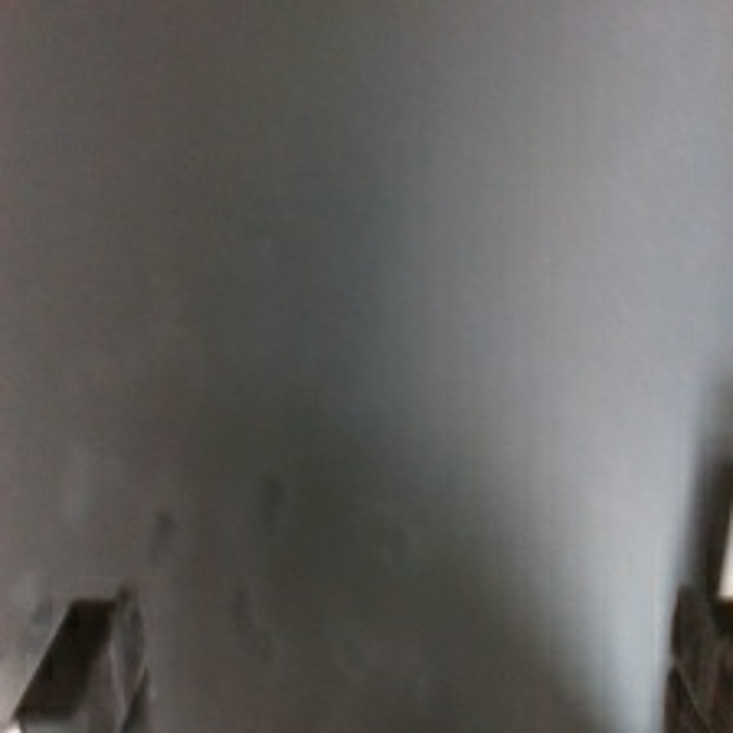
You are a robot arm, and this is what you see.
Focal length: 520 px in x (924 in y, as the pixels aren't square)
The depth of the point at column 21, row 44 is 15.8 cm.
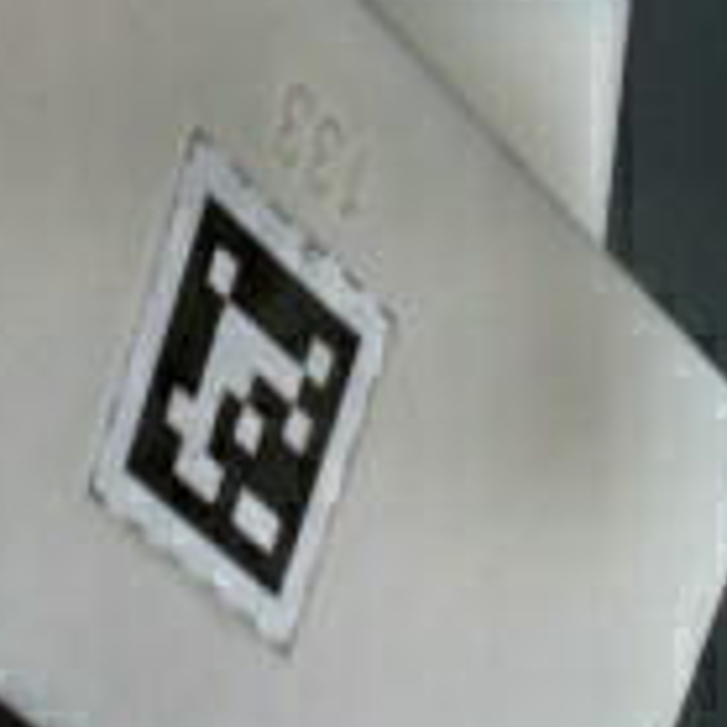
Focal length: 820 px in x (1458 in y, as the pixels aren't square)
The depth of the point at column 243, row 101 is 8.7 cm.
